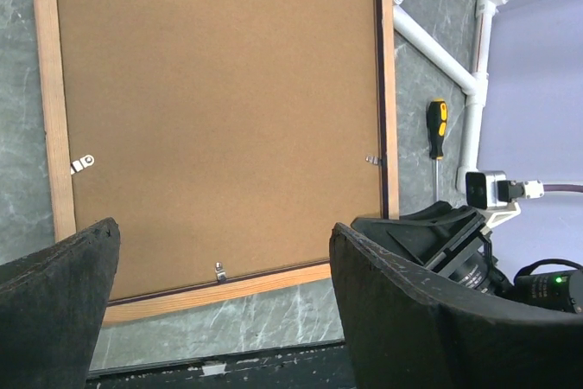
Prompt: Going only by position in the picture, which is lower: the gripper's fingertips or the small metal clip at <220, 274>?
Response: In the picture, the small metal clip at <220, 274> appears lower than the gripper's fingertips.

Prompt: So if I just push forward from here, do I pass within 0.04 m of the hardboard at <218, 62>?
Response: No

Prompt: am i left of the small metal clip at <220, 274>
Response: No

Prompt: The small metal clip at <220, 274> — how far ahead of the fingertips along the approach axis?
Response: That'd be 2.8 in.

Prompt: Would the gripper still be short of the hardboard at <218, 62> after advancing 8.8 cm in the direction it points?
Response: Yes

